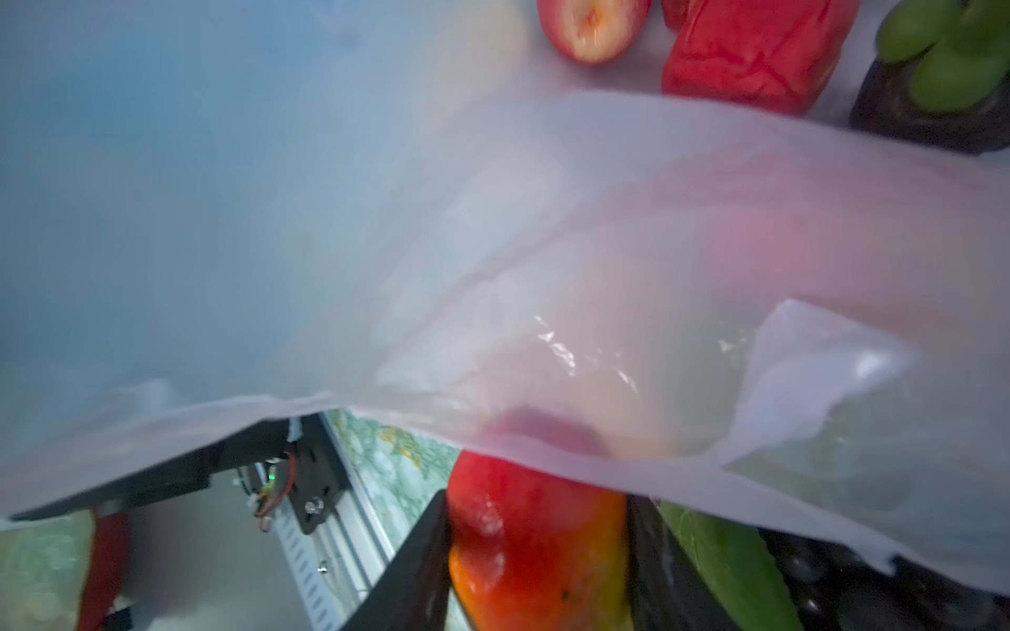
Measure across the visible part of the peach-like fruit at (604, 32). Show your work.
True size: about 5.0 cm
Endpoints: (545, 32), (640, 32)
Size in pixels = 640 - 545 = 95 px
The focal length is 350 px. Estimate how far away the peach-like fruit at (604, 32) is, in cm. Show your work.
Distance from the camera = focal length * true size / size in pixels = 350 * 5.0 / 95 = 18.4 cm
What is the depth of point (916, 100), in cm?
12.0
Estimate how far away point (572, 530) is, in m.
0.08
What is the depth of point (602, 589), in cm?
7.8
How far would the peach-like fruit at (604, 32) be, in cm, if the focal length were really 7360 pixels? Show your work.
Distance from the camera = focal length * true size / size in pixels = 7360 * 5.0 / 95 = 387.4 cm
